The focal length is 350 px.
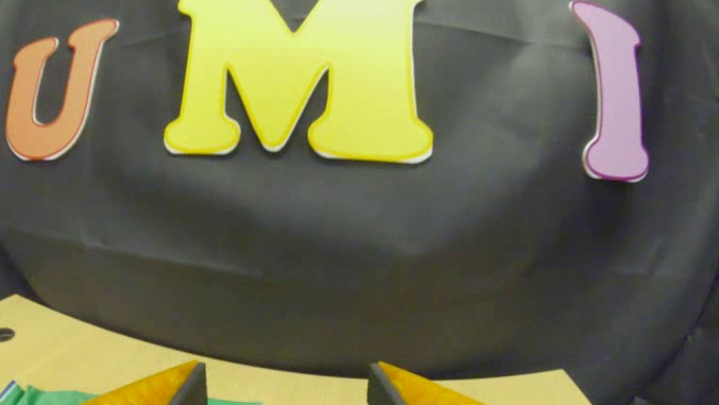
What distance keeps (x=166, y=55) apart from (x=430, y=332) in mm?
589

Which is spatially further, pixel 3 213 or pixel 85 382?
pixel 3 213

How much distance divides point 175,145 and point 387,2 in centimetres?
37.2

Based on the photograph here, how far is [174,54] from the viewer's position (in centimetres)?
40.4

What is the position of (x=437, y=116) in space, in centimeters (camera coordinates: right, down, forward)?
(9.9, -12.0, 40.7)

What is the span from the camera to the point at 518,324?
1.442 ft

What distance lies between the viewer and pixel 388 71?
405 millimetres

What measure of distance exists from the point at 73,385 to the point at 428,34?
731mm

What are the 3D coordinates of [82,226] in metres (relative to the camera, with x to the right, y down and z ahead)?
(-0.428, 0.039, 0.404)

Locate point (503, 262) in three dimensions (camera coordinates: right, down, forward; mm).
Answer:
(194, 84, 419)

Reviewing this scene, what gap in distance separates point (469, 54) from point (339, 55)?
0.575 feet

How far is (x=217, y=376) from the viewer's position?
39.6 centimetres

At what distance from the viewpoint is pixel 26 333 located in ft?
1.092

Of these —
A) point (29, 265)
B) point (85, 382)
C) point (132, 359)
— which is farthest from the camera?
point (29, 265)

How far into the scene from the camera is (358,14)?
403 millimetres

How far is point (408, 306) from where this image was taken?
42.5 cm

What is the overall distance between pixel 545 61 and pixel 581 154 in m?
0.153

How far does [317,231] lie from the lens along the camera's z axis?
1.331 feet

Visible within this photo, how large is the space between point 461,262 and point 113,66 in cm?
60.7

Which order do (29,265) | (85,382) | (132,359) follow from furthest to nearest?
(29,265)
(132,359)
(85,382)

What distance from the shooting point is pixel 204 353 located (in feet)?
1.441

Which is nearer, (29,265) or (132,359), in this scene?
(132,359)

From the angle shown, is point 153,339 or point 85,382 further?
point 153,339
